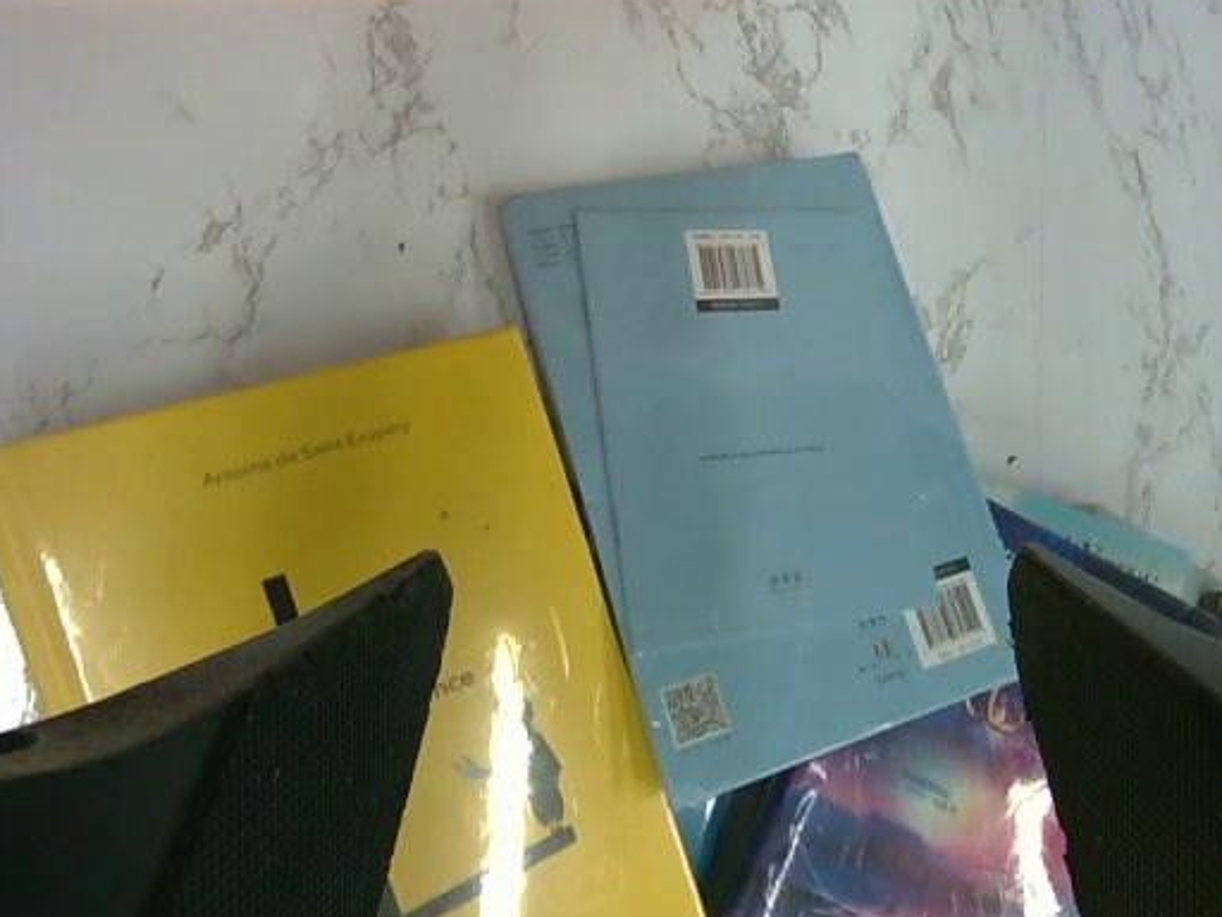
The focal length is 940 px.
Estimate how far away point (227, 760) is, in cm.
8.3
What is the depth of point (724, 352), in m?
0.338
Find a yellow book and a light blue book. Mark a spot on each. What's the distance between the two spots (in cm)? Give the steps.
Yellow book: at (158, 536), depth ≈ 24.6 cm
Light blue book: at (769, 507), depth ≈ 32.8 cm
Offset in the image plane ≈ 16.5 cm
Depth offset = 32.8 − 24.6 = 8.2 cm
Total distance = √(offset in the image plane² + depth offset²) = √(16.5² + 8.2²) = 18.4 cm
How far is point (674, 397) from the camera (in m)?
0.327
